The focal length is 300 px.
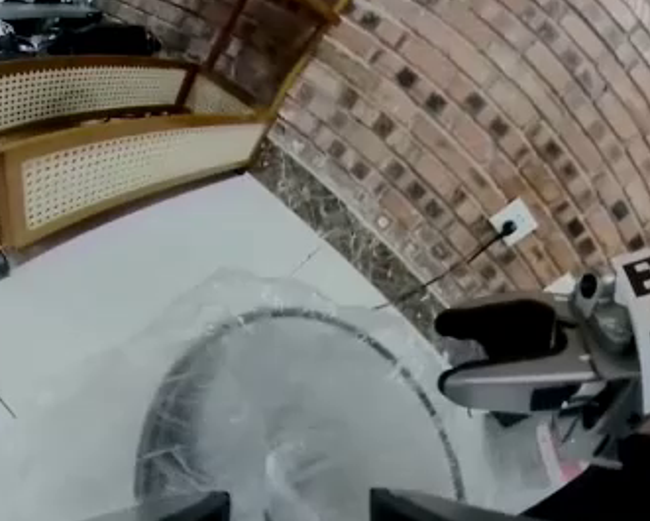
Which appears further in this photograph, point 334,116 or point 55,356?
point 334,116

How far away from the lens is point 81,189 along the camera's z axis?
35.4 centimetres

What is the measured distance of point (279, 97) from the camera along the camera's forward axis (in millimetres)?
741

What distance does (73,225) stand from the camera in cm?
40.4

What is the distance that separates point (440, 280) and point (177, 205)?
2.249 feet

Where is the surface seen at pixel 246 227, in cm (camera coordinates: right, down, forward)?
(-17.8, -8.1, 68.8)

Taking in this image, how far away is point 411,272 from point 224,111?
0.661 meters

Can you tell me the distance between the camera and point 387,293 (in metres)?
0.872

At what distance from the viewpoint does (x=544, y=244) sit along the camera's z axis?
2.269ft

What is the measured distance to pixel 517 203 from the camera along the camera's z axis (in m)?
0.683

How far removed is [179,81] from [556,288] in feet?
3.688

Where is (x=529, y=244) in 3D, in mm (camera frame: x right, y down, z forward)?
(513, -64, 707)

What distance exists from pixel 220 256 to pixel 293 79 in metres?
0.485

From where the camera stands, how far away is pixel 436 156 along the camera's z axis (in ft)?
2.361

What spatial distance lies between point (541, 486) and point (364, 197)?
928mm

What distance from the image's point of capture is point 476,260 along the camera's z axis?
2.524 ft

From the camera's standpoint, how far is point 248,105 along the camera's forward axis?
75.7cm

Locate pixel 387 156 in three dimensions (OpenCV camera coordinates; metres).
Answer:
(0.155, -0.261, 0.759)

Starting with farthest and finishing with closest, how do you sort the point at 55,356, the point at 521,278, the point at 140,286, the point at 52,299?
the point at 521,278, the point at 140,286, the point at 52,299, the point at 55,356

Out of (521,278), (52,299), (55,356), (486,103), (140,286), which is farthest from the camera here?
(521,278)

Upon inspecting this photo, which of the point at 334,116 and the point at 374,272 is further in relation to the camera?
the point at 374,272

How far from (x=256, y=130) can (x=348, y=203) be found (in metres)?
0.298

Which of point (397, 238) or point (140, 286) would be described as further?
point (397, 238)
